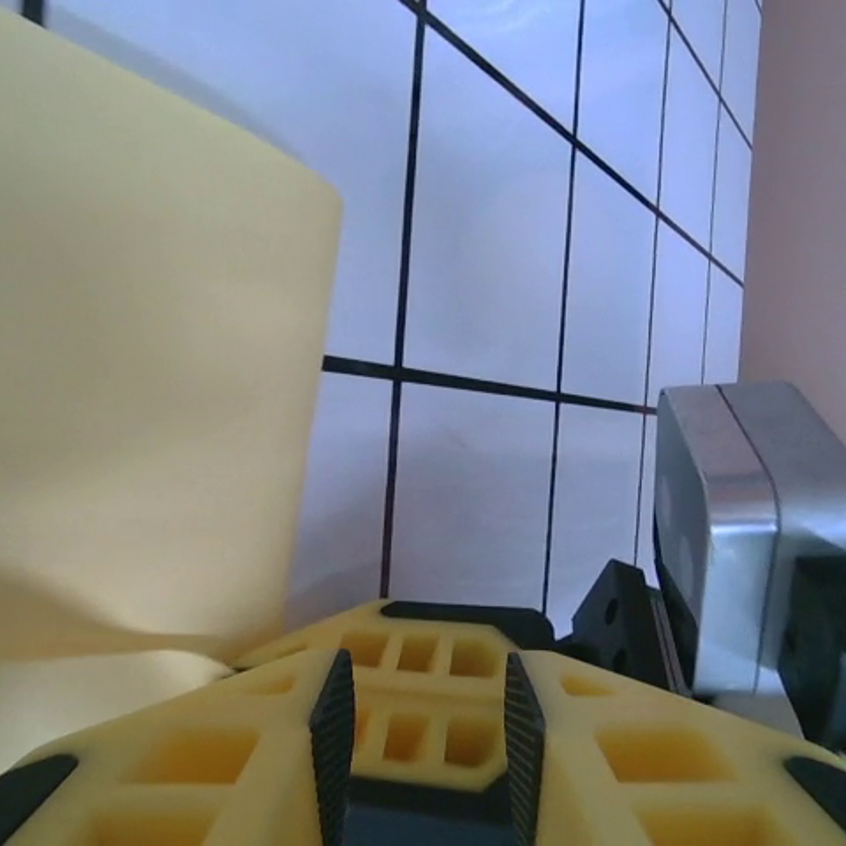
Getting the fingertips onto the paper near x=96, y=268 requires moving 5.9 centimeters to the left, 4.3 centimeters up and 5.3 centimeters forward.
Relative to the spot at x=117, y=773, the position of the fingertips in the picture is higher.
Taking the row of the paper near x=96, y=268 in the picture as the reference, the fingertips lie below it.
